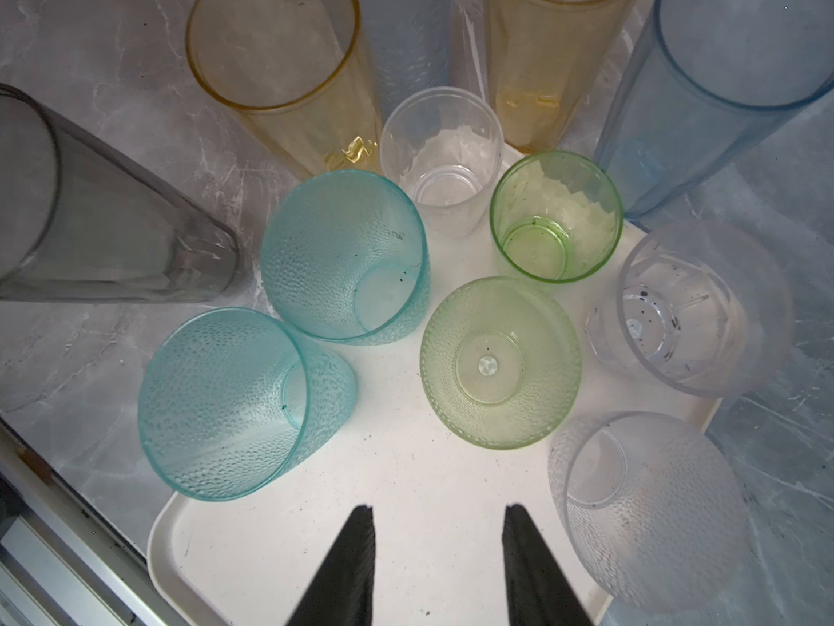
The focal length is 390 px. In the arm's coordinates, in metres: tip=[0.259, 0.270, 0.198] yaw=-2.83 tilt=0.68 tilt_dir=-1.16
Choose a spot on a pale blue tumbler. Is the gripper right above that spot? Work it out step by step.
Pale blue tumbler: pixel (677, 131)
Spot straight below the gripper: (462, 437)
Offset right in the picture ≈ 0.109 m
Offset up in the picture ≈ 0.142 m
Picture right, in the arm's axes = (cos(yaw), sin(yaw)) = (cos(-2.83), sin(-2.83)) = (-0.952, -0.307)
Picture up, in the arm's axes = (-sin(yaw), cos(yaw)) = (0.307, -0.952)
Move = offset right × picture right + offset up × picture up = 0.109 × (-0.952, -0.307) + 0.142 × (0.307, -0.952) = (-0.060, -0.169) m
Target = tip + move = (0.259, 0.270) + (-0.060, -0.169) = (0.199, 0.101) m
Length of the move = √((-0.060)² + (-0.169)²) = 0.179 m
Lined up (within 0.02 m)? 0.179 ≥ 0.02, so no
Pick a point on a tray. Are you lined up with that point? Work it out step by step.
Tray: pixel (235, 555)
Spot straight below the gripper: (462, 437)
Offset right in the picture ≈ -0.159 m
Offset up in the picture ≈ -0.075 m
Picture right, in the arm's axes = (cos(yaw), sin(yaw)) = (cos(-2.83), sin(-2.83)) = (-0.952, -0.307)
Picture up, in the arm's axes = (-sin(yaw), cos(yaw)) = (0.307, -0.952)
Move = offset right × picture right + offset up × picture up = -0.159 × (-0.952, -0.307) + (-0.075) × (0.307, -0.952) = (0.128, 0.120) m
Target = tip + move = (0.259, 0.270) + (0.128, 0.120) = (0.387, 0.390) m
Length of the move = √(0.128² + 0.120²) = 0.175 m
Lined up (within 0.02 m)? 0.175 ≥ 0.02, so no
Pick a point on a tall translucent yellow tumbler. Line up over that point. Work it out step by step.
Tall translucent yellow tumbler: pixel (254, 31)
Spot straight below the gripper: (462, 437)
Offset right in the picture ≈ -0.103 m
Offset up in the picture ≈ 0.205 m
Picture right, in the arm's axes = (cos(yaw), sin(yaw)) = (cos(-2.83), sin(-2.83)) = (-0.952, -0.307)
Picture up, in the arm's axes = (-sin(yaw), cos(yaw)) = (0.307, -0.952)
Move = offset right × picture right + offset up × picture up = -0.103 × (-0.952, -0.307) + 0.205 × (0.307, -0.952) = (0.161, -0.164) m
Target = tip + move = (0.259, 0.270) + (0.161, -0.164) = (0.420, 0.106) m
Length of the move = √(0.161² + (-0.164)²) = 0.230 m
Already lined up (within 0.02 m)? 0.230 ≥ 0.02, so no
